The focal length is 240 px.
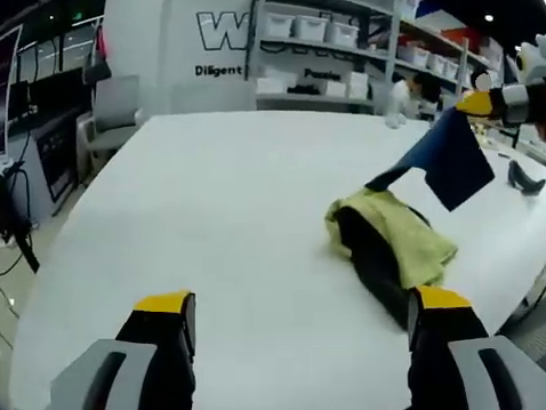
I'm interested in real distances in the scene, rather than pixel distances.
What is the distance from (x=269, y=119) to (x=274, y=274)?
81.1 cm

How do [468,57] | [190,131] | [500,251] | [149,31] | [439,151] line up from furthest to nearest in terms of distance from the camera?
[468,57]
[149,31]
[190,131]
[500,251]
[439,151]

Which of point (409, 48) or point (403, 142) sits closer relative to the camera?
point (403, 142)

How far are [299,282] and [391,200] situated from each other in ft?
0.565

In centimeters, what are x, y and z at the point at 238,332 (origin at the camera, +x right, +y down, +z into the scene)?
(-3.7, 12.7, 21.5)

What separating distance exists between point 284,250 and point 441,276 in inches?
8.43

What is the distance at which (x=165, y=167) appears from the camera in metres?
0.527

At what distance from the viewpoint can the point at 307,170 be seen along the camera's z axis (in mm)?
540

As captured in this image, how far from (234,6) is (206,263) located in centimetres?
281.8

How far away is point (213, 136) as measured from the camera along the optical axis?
29.09 inches

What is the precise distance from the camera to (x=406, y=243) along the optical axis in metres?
0.262

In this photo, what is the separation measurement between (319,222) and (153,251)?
252 millimetres

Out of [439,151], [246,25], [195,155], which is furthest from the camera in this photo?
[246,25]

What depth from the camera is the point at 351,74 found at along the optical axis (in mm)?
2240

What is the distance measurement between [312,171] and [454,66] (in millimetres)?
3549

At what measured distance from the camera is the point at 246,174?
20.20 inches

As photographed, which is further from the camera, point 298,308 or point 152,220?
point 152,220

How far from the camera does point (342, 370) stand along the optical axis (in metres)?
0.179

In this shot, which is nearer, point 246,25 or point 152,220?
point 152,220

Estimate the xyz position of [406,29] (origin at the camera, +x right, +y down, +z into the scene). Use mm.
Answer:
(1631, -2216, 2110)

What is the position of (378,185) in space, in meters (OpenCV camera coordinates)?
(0.154, -0.027, 0.329)

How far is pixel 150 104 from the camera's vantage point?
83.04 inches

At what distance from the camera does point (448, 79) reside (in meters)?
2.368
